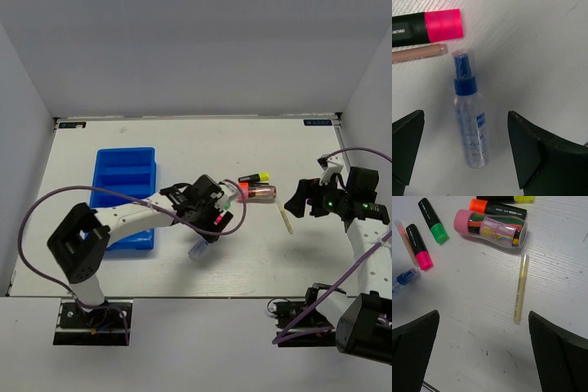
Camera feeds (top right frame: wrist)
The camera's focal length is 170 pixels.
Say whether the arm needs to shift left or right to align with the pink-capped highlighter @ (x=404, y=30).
Left, no doubt.
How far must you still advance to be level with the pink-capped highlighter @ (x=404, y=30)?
Close to 6 cm.
